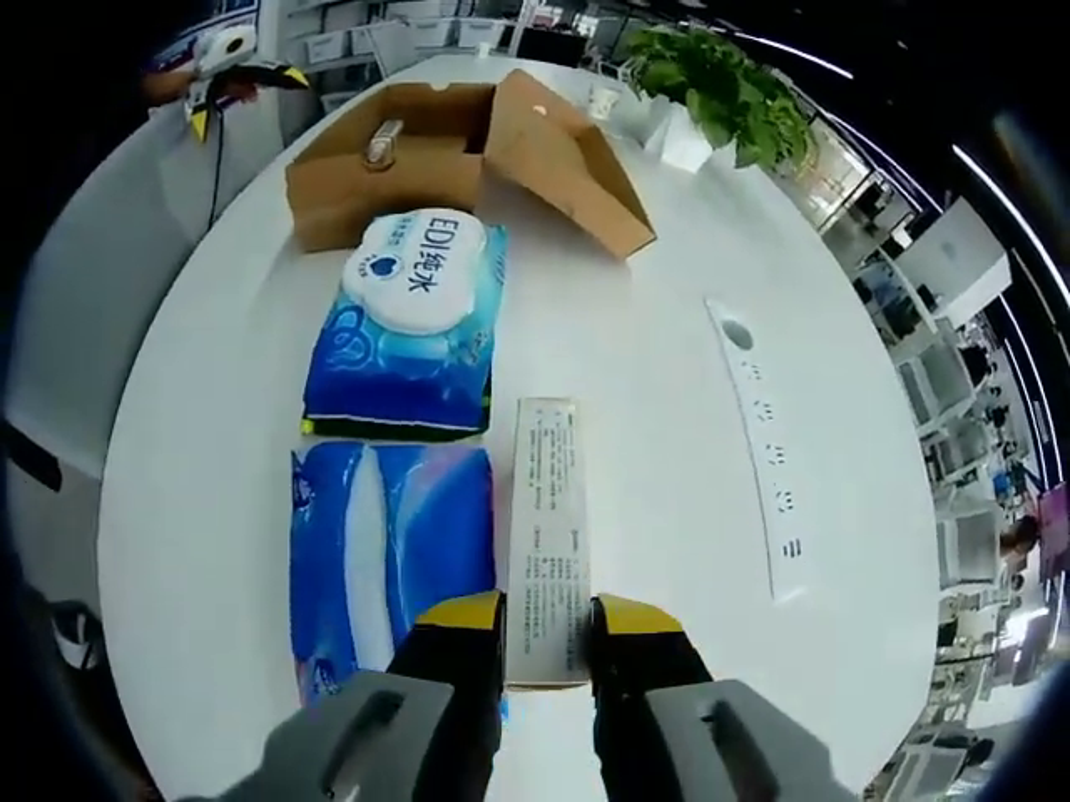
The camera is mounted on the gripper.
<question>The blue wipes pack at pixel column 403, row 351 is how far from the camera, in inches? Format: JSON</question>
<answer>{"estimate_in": 5.9}</answer>
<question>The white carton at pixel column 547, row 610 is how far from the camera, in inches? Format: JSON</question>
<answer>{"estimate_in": 4.0}</answer>
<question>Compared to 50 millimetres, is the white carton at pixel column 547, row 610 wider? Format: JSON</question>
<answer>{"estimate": false}</answer>
